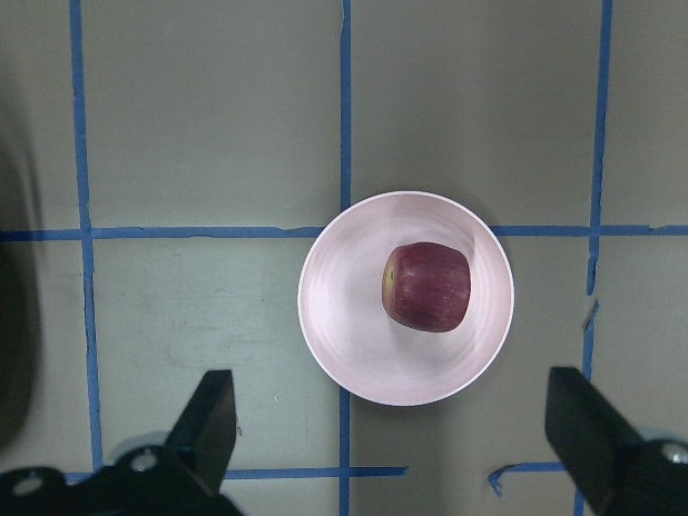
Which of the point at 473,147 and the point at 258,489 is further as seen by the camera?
the point at 258,489

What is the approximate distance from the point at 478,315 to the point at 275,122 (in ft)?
0.852

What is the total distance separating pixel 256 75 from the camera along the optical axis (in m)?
0.471

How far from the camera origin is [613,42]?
476 mm

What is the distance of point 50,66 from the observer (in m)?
0.465

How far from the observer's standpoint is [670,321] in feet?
1.668

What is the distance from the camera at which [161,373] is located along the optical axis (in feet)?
1.641

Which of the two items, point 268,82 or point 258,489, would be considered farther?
point 258,489

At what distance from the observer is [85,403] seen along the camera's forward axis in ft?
1.645

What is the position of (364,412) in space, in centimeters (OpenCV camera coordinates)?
(2.0, 15.1, 51.0)

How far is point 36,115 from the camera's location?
0.469 meters

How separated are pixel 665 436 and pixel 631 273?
174 mm

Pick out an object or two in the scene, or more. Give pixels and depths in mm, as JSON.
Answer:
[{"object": "apple", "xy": [429, 285], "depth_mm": 411}]

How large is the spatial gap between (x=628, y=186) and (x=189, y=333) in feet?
1.444

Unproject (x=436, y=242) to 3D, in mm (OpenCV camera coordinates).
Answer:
(86, -14, 483)

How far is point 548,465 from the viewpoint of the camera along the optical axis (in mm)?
522

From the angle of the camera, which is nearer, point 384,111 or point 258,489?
point 384,111

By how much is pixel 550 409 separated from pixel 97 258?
0.448m
